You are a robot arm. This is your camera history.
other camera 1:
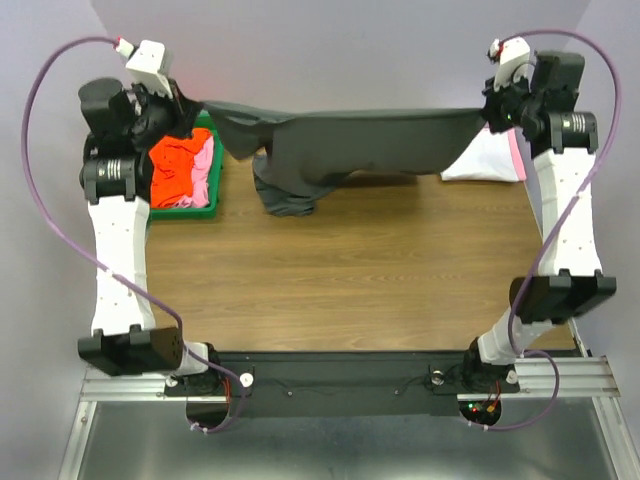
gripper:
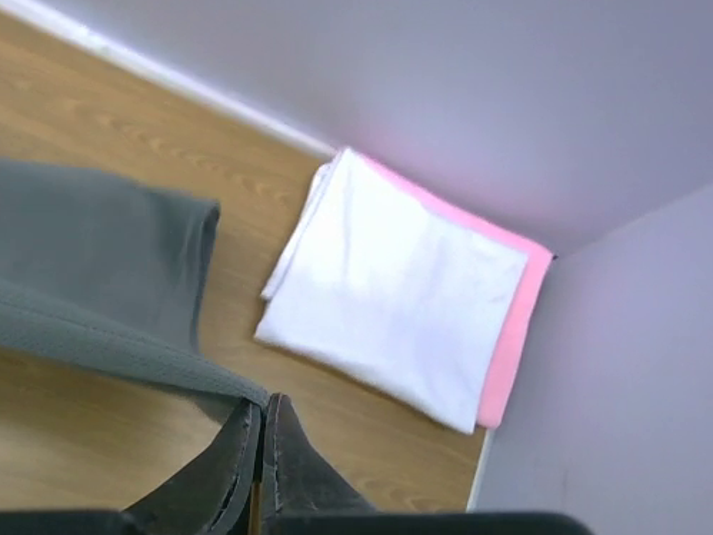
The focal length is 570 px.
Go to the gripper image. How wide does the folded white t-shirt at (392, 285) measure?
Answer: 0.231 meters wide.
